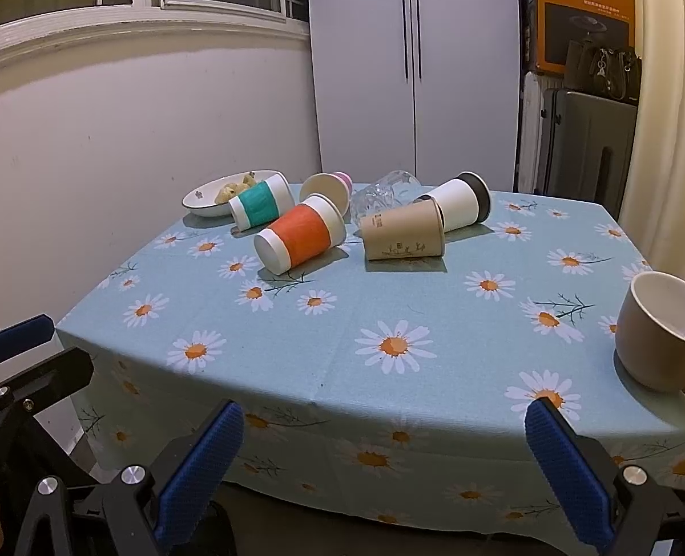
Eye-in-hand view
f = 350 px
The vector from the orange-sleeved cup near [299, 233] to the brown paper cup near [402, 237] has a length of 4.5 in.
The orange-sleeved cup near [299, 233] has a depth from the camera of 15.4 in.
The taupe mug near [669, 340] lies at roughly 6.3 in from the camera.
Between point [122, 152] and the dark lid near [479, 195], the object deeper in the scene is point [122, 152].
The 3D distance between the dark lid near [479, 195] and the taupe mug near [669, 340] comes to 12.3 in.
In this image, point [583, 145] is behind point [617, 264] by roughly 23.1 in.
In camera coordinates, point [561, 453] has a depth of 2.9 in.
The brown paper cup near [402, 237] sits 14.7 in from the camera.
